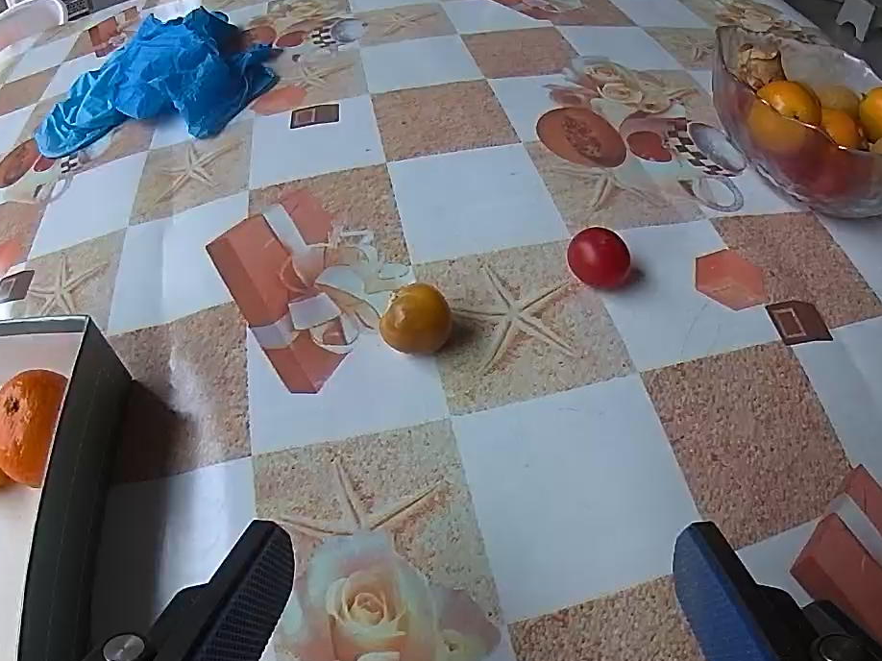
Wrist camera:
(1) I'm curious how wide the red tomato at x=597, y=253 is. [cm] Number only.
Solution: 2.2
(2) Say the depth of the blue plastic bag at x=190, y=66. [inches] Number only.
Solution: 10.9
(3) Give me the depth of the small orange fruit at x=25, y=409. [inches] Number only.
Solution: 5.7
